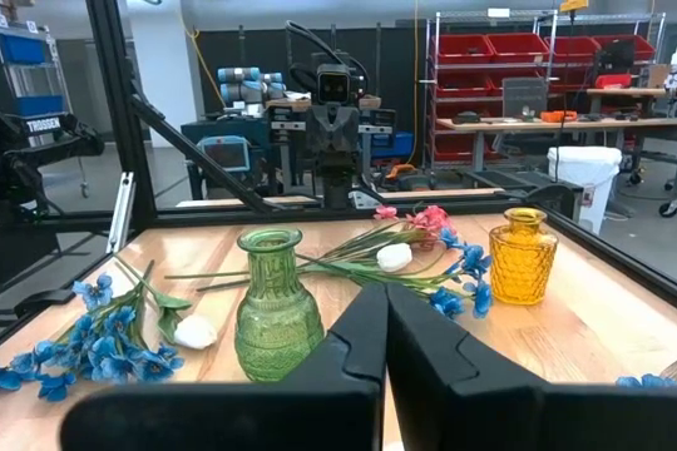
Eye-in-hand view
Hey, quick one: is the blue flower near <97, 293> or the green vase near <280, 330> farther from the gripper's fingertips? the blue flower
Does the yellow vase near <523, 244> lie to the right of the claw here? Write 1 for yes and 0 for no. 1
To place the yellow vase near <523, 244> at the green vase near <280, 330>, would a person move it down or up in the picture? down
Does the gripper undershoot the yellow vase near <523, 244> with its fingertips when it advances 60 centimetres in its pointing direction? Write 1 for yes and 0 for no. 0
